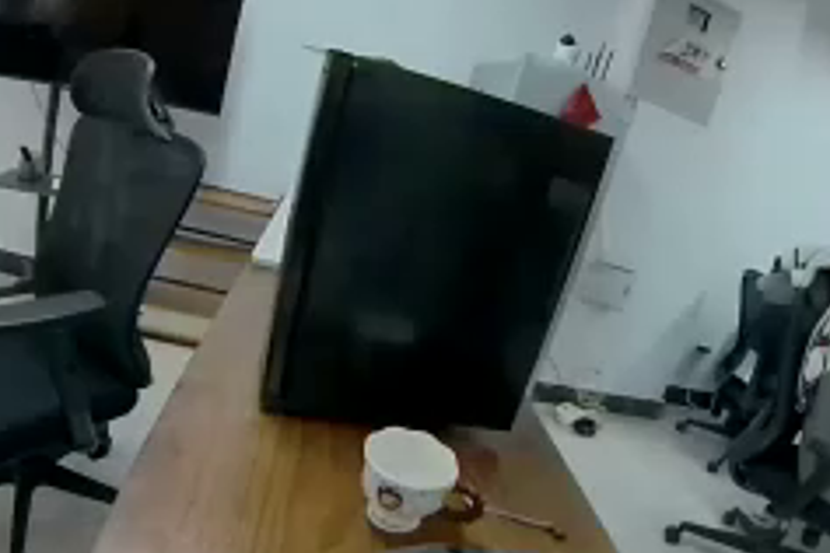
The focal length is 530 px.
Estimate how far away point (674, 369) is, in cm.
276.5
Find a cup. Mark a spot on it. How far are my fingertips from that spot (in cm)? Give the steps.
Where the fingertips would meet: pixel (471, 540), depth ≈ 11.0 cm
Cup: pixel (400, 502), depth ≈ 53.2 cm
Ahead = object depth - fingertip depth = 53.2 - 11.0 = 42.2 cm
Right of the fingertips ≈ -4.4 cm
Down from the fingertips ≈ 16.2 cm
Distance = √(ahead² + right² + down²) = √(42.2² + (-4.4)² + 16.2²) = 45.4 cm
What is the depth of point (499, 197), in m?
0.66
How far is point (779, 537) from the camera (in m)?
1.58
